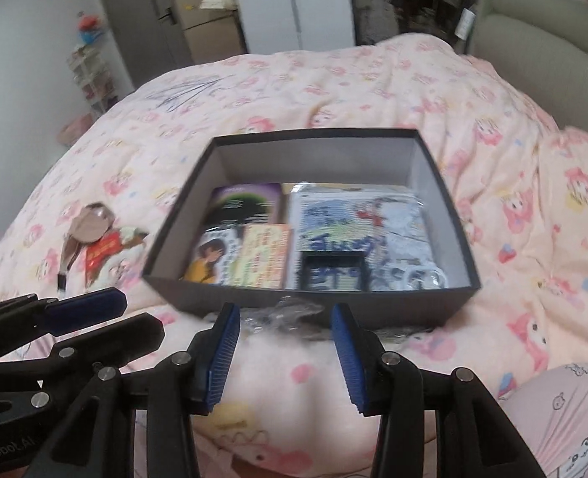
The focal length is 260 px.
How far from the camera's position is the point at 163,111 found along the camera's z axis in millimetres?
733

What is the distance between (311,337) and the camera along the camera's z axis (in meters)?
0.222

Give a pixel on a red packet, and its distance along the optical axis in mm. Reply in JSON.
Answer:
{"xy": [104, 250], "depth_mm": 368}

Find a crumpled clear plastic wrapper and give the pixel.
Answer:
(284,315)

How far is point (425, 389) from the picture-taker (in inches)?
2.44

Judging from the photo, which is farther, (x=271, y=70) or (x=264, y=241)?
(x=271, y=70)

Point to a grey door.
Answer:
(137, 17)

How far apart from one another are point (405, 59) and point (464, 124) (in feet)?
1.578

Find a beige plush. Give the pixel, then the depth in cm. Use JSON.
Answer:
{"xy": [93, 223], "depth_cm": 39.5}

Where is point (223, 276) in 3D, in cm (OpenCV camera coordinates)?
(-7.5, 4.1, 26.9)

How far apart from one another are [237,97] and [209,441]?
0.820 metres

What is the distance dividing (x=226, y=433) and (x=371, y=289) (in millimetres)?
189

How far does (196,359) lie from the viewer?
76 millimetres

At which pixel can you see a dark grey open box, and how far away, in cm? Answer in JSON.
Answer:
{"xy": [439, 213], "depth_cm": 25.0}

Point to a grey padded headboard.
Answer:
(541, 30)

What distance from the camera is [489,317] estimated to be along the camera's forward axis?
194 millimetres

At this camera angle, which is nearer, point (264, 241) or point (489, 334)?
point (489, 334)

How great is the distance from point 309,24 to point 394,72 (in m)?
1.159

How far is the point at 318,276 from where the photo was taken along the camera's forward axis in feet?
0.870

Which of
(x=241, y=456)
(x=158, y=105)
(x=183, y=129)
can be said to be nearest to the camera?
(x=241, y=456)

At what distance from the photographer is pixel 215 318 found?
0.240 meters

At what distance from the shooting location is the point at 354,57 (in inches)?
32.28

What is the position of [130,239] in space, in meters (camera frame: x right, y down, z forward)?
(-0.278, 0.000, 0.378)
